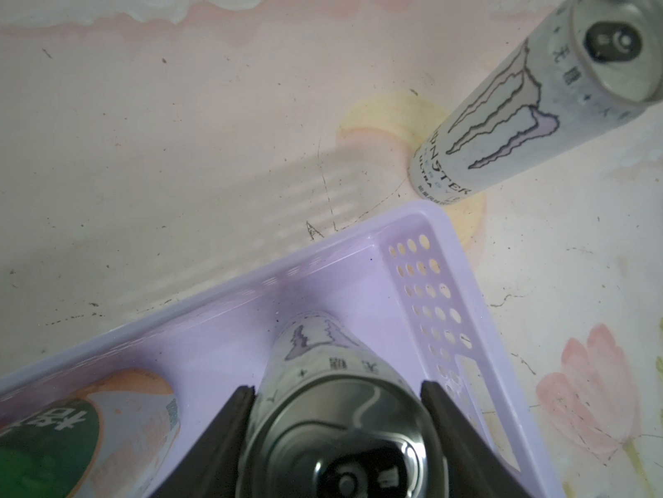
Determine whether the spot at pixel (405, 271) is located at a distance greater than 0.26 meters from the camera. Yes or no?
No.
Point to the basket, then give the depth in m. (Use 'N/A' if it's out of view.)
(429, 293), 0.184 meters
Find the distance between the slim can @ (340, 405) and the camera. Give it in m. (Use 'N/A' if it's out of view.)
0.070 meters from the camera.
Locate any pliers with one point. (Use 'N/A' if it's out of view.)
N/A
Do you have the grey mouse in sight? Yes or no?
No.
